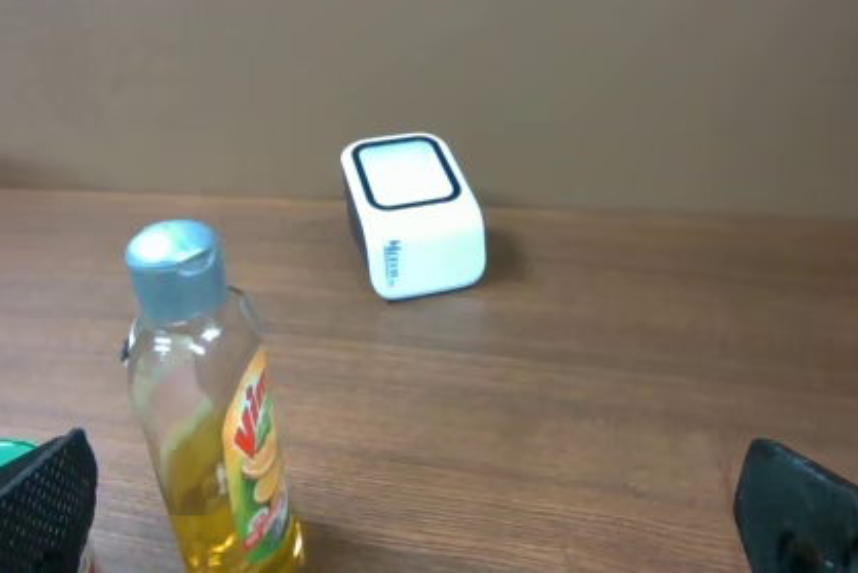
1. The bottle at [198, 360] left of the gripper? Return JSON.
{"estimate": true}
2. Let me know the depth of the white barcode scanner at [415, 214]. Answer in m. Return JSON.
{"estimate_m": 0.483}
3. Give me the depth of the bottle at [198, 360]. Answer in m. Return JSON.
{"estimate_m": 0.226}
